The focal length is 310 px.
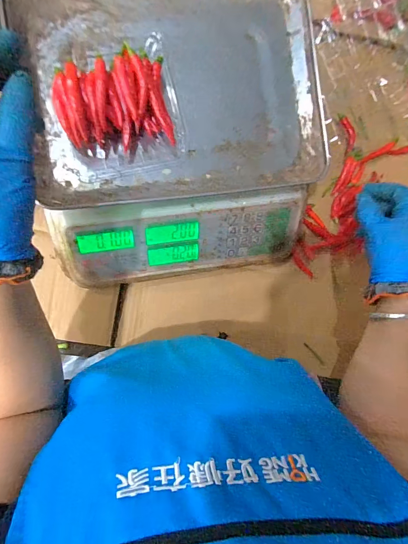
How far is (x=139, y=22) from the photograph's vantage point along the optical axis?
1.184 ft

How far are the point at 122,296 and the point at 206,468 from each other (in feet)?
1.004

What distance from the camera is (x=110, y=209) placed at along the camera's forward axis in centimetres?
35.9

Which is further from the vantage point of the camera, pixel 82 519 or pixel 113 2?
pixel 113 2

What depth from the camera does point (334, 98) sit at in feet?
1.693

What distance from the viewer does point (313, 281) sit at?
49.2cm

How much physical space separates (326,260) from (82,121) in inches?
15.14

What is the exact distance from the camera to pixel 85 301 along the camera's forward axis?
421 mm

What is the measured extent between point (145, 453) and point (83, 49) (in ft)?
1.301

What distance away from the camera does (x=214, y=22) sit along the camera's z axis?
380mm

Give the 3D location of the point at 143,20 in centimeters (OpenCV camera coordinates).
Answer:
(-6.9, -27.2, 36.2)

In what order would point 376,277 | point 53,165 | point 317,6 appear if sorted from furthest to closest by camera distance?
point 317,6 → point 376,277 → point 53,165

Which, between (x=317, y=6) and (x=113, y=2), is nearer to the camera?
(x=113, y=2)

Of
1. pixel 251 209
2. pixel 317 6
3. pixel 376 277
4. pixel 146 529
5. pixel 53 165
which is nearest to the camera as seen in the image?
pixel 146 529

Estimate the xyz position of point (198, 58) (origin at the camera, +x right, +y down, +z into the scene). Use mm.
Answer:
(-9, -236, 371)

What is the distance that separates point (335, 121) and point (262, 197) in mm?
207

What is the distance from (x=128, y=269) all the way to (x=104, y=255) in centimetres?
3.6

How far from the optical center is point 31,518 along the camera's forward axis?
5.72 inches

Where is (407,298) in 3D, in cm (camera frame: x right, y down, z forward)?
(21.1, 3.0, 34.1)

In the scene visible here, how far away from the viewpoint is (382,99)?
1.722 ft

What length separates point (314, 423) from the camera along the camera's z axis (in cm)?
22.1

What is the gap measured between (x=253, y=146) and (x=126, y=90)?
14.9 centimetres

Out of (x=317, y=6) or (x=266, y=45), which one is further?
(x=317, y=6)
